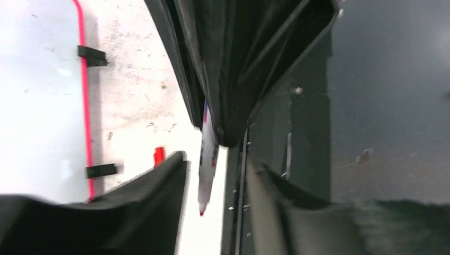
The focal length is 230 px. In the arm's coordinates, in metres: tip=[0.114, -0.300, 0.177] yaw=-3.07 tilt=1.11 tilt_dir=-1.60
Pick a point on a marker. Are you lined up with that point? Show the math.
Marker: at (210, 144)
Spot straight below the gripper: (215, 156)
Error right in the image ≈ -0.008 m
Error up in the image ≈ 0.003 m
Image right, in the arm's axes = (cos(yaw), sin(yaw)) = (cos(-3.07), sin(-3.07)) = (-0.997, -0.072)
Image up, in the arm's axes = (-sin(yaw), cos(yaw)) = (0.072, -0.997)
Move = error right × image right + error up × image up = -0.008 × (-0.997, -0.072) + 0.003 × (0.072, -0.997) = (0.008, -0.002) m
Goal = tip + move = (0.114, -0.300) + (0.008, -0.002) = (0.122, -0.302) m
Distance to move = √(0.008² + (-0.002)²) = 0.008 m
Lined up (within 0.02 m)? 0.008 < 0.02, so yes
